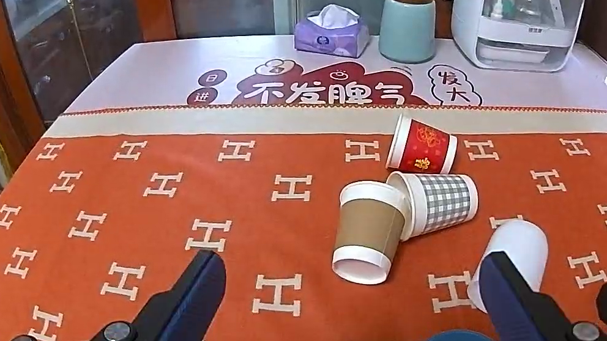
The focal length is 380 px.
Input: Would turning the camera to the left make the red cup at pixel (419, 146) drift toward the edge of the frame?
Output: yes
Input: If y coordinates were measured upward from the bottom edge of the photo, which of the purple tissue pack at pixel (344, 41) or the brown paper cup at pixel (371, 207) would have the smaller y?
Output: the brown paper cup
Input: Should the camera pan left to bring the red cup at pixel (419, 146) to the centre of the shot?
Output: no
